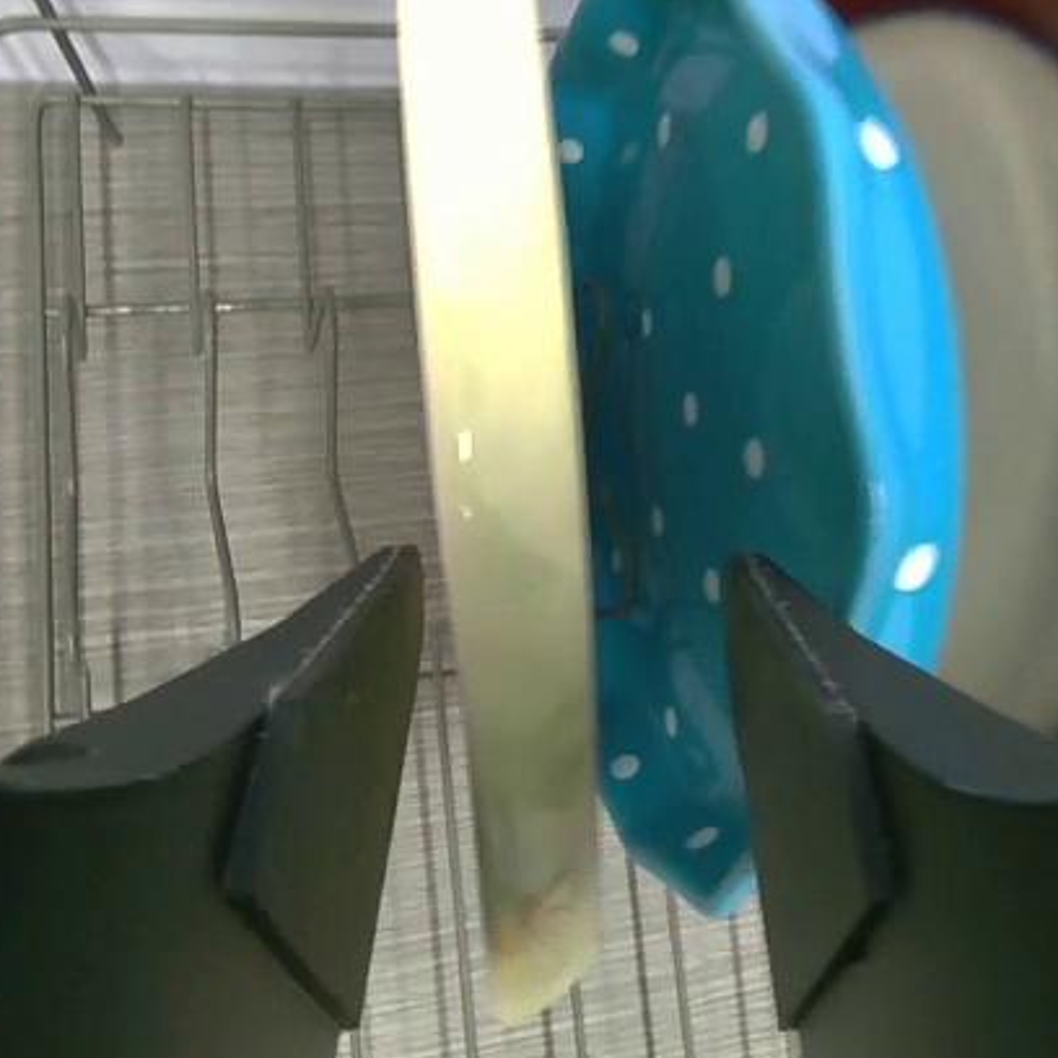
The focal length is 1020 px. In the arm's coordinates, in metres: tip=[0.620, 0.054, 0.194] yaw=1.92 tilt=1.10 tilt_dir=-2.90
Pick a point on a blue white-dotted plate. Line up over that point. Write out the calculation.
Blue white-dotted plate: pixel (823, 395)
Spot straight below the gripper: (466, 627)
Offset right in the image ≈ 0.032 m
Offset up in the image ≈ 0.023 m
Image right, in the arm's axes = (cos(yaw), sin(yaw)) = (cos(1.92), sin(1.92)) = (-0.342, 0.940)
Image up, in the arm's axes = (-sin(yaw), cos(yaw)) = (-0.940, -0.342)
Move = offset right × image right + offset up × image up = 0.032 × (-0.342, 0.940) + 0.023 × (-0.940, -0.342) = (-0.033, 0.022) m
Target = tip + move = (0.620, 0.054) + (-0.033, 0.022) = (0.587, 0.076) m
Distance to move = √((-0.033)² + 0.022²) = 0.040 m
Lined up already (within 0.02 m)? 0.040 ≥ 0.02, so no
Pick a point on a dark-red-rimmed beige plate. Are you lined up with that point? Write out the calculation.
Dark-red-rimmed beige plate: pixel (1046, 117)
Spot straight below the gripper: (466, 627)
Offset right in the image ≈ 0.083 m
Offset up in the image ≈ 0.082 m
Image right, in the arm's axes = (cos(yaw), sin(yaw)) = (cos(1.92), sin(1.92)) = (-0.342, 0.940)
Image up, in the arm's axes = (-sin(yaw), cos(yaw)) = (-0.940, -0.342)
Move = offset right × image right + offset up × image up = 0.083 × (-0.342, 0.940) + 0.082 × (-0.940, -0.342) = (-0.105, 0.050) m
Target = tip + move = (0.620, 0.054) + (-0.105, 0.050) = (0.515, 0.104) m
Distance to move = √((-0.105)² + 0.050²) = 0.116 m
Lined up (within 0.02 m)? 0.116 ≥ 0.02, so no
